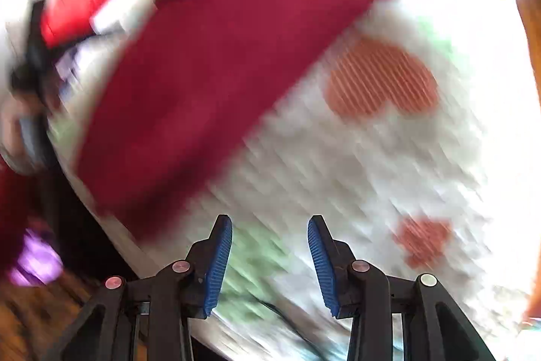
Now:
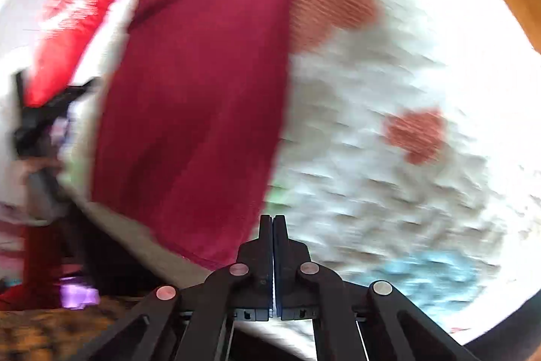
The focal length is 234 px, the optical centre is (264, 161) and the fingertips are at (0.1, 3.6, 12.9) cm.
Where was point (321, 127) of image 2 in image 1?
[341, 208]
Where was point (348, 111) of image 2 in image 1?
[372, 200]
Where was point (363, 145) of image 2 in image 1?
[374, 238]
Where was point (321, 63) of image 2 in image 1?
[362, 139]
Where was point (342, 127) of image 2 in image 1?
[361, 214]
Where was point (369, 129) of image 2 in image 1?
[384, 224]
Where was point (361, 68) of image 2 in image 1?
[398, 160]
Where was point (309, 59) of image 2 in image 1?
[352, 130]
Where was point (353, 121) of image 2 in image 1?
[372, 211]
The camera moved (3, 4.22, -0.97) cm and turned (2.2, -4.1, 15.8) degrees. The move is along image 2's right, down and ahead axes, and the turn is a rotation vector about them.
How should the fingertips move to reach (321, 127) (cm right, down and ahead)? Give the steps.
Match in image 1: (341, 208)
Lens distortion: small
With the camera's turn undone = (341, 208) rotated by (-2.2, 4.1, -15.8) degrees = (372, 193)
Disparity in y = 193 - 127 = 66 px
Pixels from centre = 193 - 161 = 32 px
Depth = (focal length * move down - pixels from centre * move ahead) / disparity = (234 * 4.22 - 32 * (-0.97)) / 66 = (987.48 - (-31.04)) / 66 = 1018.52 / 66 = 15.4 cm
Right of the camera = (x - centre x) * depth / focal length = (321 - 264) * 15.4 / 234 = 3.8 cm
Down from the camera = (y - centre y) * depth / focal length = (127 - 161) * 15.4 / 234 = -2.2 cm
From the fingertips = (right, down, depth) - fingertips = (3.8, -2.2, 15.4) - (0.1, 3.6, 12.9) = (3.7, -5.8, 2.5) cm
Is that point where the fingertips would close? no
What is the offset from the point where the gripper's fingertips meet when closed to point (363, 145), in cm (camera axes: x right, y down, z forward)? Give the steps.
Match in image 1: (374, 238)
Lens distortion: too large to triangulate
Depth: about 13.8 cm
Right of the camera: about 6.3 cm
Down from the camera: about -1.0 cm
From the fingertips = (right, down, depth) - fingertips = (6.3, -1.0, 13.8) - (0.1, 3.6, 12.9) = (6.2, -4.6, 0.9) cm
Is that point where the fingertips would close? no
